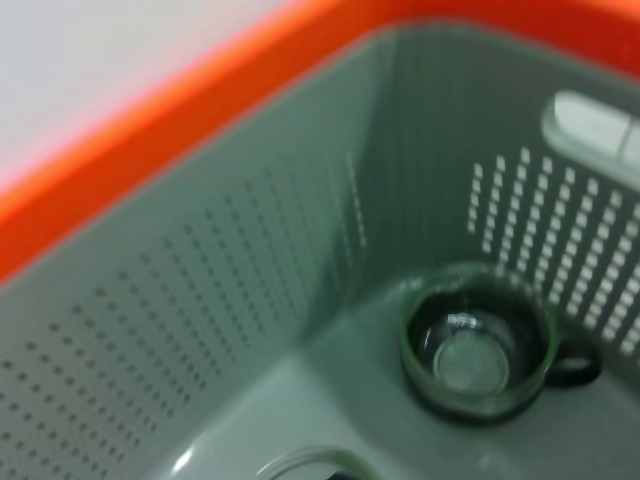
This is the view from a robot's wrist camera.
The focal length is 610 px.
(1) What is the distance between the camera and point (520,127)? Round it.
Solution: Looks like 10in.
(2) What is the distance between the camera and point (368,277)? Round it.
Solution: Looks like 14in.
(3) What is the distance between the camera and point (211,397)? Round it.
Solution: Looks like 13in.
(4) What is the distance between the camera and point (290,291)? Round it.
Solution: Looks like 12in.
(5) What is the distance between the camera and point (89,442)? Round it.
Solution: Looks like 11in.
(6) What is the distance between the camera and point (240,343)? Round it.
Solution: Looks like 12in.
